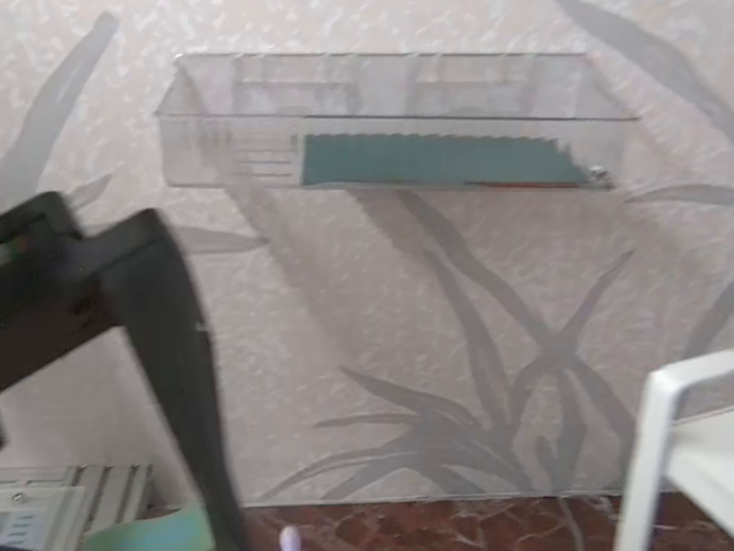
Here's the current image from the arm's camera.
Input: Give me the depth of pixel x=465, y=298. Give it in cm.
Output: 72.8 centimeters.
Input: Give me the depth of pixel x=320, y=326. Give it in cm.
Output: 72.4 centimeters.
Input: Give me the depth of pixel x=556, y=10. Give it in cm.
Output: 62.8 centimeters.
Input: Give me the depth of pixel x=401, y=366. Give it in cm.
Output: 74.9 centimeters.
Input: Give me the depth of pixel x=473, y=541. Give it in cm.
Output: 68.5 centimeters.
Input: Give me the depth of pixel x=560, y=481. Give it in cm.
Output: 82.1 centimeters.
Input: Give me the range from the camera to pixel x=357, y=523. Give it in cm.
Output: 69.8 centimeters.
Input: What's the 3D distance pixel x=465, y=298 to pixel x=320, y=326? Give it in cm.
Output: 14.6 centimeters.
